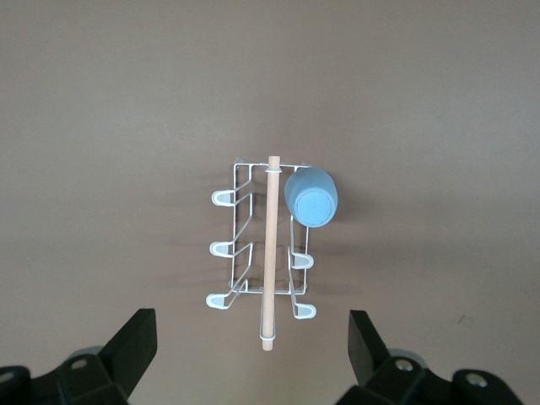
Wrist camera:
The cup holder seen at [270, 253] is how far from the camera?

40.5 centimeters.

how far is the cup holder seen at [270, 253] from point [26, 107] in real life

49.5 centimeters.

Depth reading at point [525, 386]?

62.3 centimeters.

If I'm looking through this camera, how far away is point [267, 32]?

53.4 centimeters.

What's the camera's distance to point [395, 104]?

55.0 centimeters.

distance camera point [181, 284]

59.5 centimeters.

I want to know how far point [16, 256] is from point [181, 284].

30.4 centimeters.

